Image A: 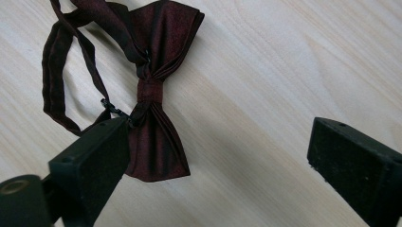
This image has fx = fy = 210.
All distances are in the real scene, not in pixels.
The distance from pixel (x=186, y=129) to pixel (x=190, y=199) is 71 millimetres.
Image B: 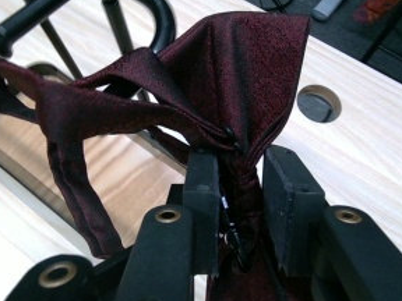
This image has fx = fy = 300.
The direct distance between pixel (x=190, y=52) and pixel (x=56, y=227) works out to 223 millimetres.
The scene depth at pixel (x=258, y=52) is 99 millimetres.
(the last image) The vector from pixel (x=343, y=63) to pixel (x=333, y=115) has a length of 74 millimetres.
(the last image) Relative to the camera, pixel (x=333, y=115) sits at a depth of 323 millimetres.
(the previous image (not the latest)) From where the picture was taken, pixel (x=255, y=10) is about 181 millimetres away.
